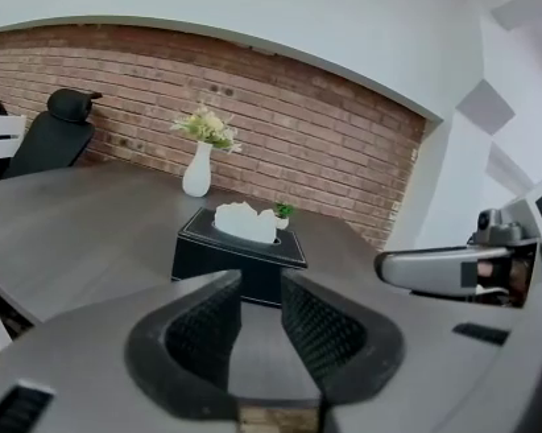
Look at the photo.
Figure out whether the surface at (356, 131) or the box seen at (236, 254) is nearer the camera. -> the box seen at (236, 254)
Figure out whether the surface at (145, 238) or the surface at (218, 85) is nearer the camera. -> the surface at (145, 238)
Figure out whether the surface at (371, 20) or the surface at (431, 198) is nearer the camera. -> the surface at (371, 20)
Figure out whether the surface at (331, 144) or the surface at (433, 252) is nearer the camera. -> the surface at (433, 252)
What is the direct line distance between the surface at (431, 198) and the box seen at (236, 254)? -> 39.3 inches
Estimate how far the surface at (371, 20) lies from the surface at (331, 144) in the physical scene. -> 24.4 inches
